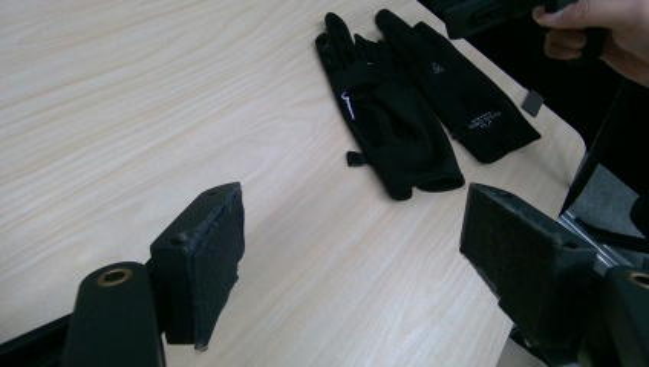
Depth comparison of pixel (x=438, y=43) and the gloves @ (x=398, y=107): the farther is pixel (x=438, y=43).
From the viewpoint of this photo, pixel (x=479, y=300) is 26.0cm away.
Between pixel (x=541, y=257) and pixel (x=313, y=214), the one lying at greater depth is pixel (x=313, y=214).
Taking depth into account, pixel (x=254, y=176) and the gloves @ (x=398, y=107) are 15.2cm apart.
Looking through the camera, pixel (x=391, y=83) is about 33.1cm away.
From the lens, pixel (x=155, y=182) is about 23.0cm away.
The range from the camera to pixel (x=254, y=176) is 25.4cm.
